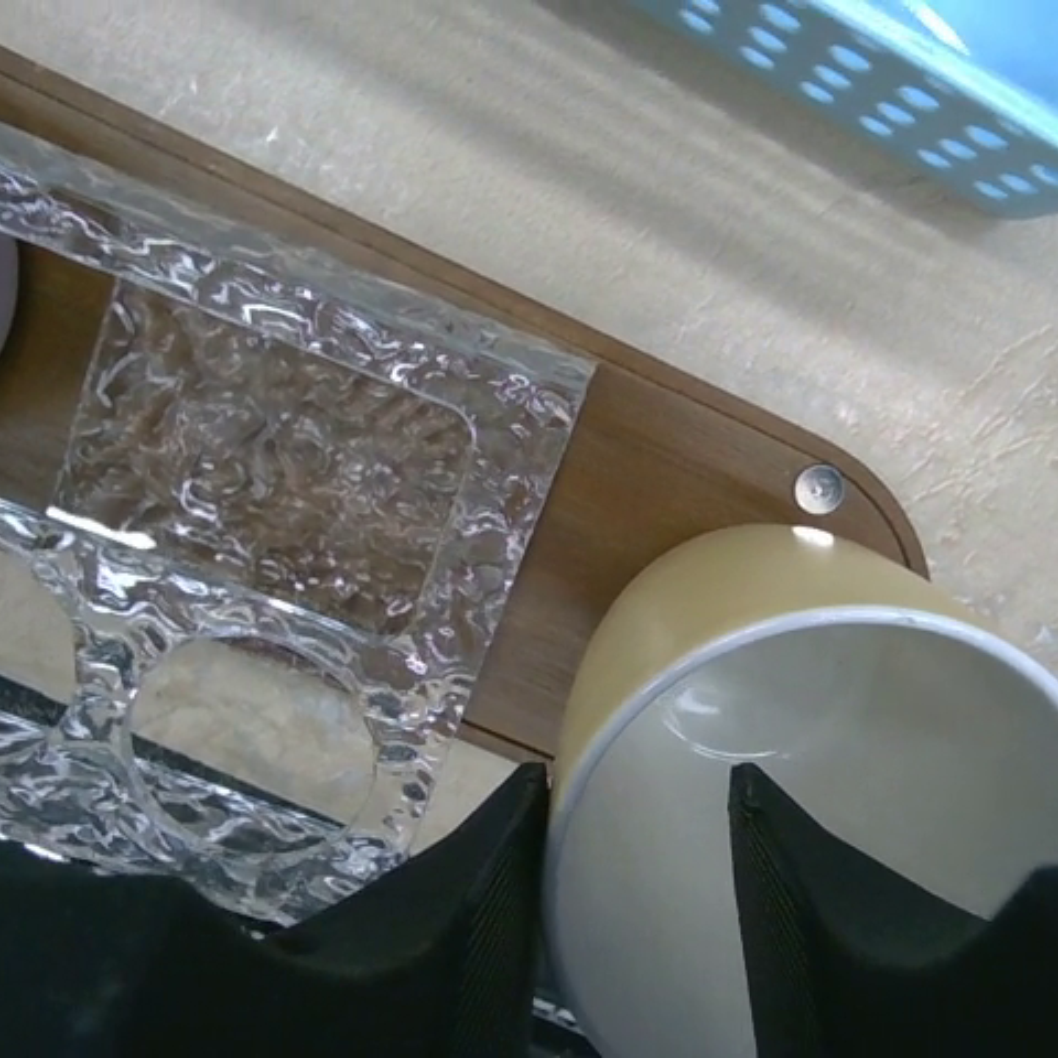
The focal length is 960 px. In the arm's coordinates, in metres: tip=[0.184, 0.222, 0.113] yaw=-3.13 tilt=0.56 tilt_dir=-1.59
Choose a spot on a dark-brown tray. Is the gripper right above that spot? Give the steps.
Dark-brown tray: pixel (673, 468)
Going straight down, the gripper lands at: (633, 608)
Gap right in the image ≈ 0.008 m
Gap up in the image ≈ 0.039 m
Image right, in the arm's axes = (cos(yaw), sin(yaw)) = (cos(-3.13), sin(-3.13)) = (-1.000, -0.012)
Image up, in the arm's axes = (-sin(yaw), cos(yaw)) = (0.012, -1.000)
Move = gap right * image right + gap up * image up = 0.008 * (-1.000, -0.012) + 0.039 * (0.012, -1.000) = (-0.008, -0.039) m
Target = tip + move = (0.184, 0.222) + (-0.008, -0.039) = (0.176, 0.183) m
Length of the move = sqrt((-0.008)^2 + (-0.039)^2) = 0.040 m
Lined up (within 0.02 m)? 0.040 >= 0.02, so no
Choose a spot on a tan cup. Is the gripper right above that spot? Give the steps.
Tan cup: pixel (851, 759)
Going straight down, the gripper lands at: (633, 608)
Gap right in the image ≈ 0.045 m
Gap up in the image ≈ -0.018 m
Image right, in the arm's axes = (cos(yaw), sin(yaw)) = (cos(-3.13), sin(-3.13)) = (-1.000, -0.012)
Image up, in the arm's axes = (-sin(yaw), cos(yaw)) = (0.012, -1.000)
Move = gap right * image right + gap up * image up = 0.045 * (-1.000, -0.012) + (-0.018) * (0.012, -1.000) = (-0.045, 0.017) m
Target = tip + move = (0.184, 0.222) + (-0.045, 0.017) = (0.139, 0.239) m
Length of the move = sqrt((-0.045)^2 + 0.017^2) = 0.048 m
Lined up (within 0.02 m)? 0.048 >= 0.02, so no
